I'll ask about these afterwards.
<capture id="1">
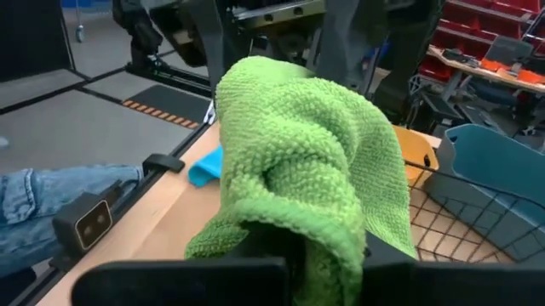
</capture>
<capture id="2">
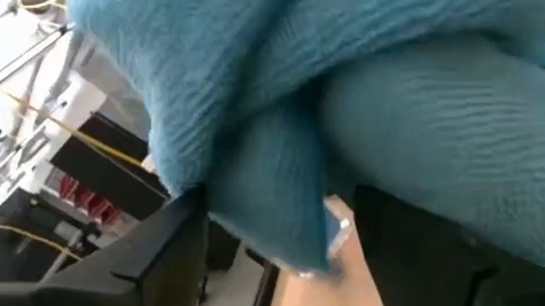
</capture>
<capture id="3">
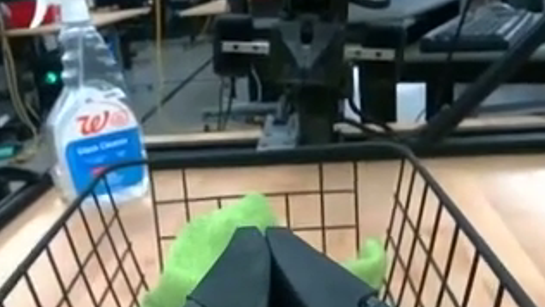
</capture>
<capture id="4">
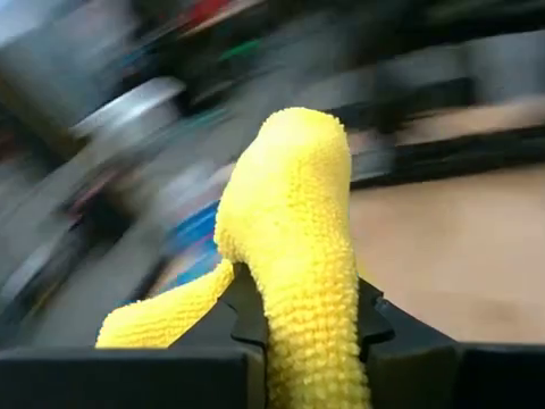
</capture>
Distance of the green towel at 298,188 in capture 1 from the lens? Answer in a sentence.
The distance between the lens and the green towel at 298,188 in capture 1 is 2.8 inches.
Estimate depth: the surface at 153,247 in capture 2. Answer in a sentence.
From the lens, the surface at 153,247 in capture 2 is about 2.6 inches away.
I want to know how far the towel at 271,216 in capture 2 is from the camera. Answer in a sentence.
The camera sees the towel at 271,216 in capture 2 at a depth of 3.9 inches.
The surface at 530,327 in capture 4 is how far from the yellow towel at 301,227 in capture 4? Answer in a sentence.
Measured point to point, the yellow towel at 301,227 in capture 4 and the surface at 530,327 in capture 4 are 13.4 inches apart.
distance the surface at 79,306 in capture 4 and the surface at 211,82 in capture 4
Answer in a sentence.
In the real scene, the surface at 79,306 in capture 4 and the surface at 211,82 in capture 4 are separated by 110.5 inches, point to point.
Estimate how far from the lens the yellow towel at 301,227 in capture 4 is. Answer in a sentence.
The yellow towel at 301,227 in capture 4 is at a depth of 3.2 inches.
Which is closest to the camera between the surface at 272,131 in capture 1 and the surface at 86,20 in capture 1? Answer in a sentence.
When the surface at 272,131 in capture 1 and the surface at 86,20 in capture 1 are compared by distance to the camera, the closer is the surface at 272,131 in capture 1.
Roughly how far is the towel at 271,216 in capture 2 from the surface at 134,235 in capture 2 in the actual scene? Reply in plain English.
Straight-line distance, the towel at 271,216 in capture 2 to the surface at 134,235 in capture 2: 1.5 inches.
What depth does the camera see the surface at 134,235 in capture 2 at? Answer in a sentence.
The surface at 134,235 in capture 2 is at a depth of 2.7 inches.
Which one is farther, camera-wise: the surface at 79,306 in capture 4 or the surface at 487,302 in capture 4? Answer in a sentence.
Checking the surface at 79,306 in capture 4 against the surface at 487,302 in capture 4, the farther from the camera turns out to be the surface at 79,306 in capture 4.
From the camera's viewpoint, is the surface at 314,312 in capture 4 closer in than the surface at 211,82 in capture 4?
yes
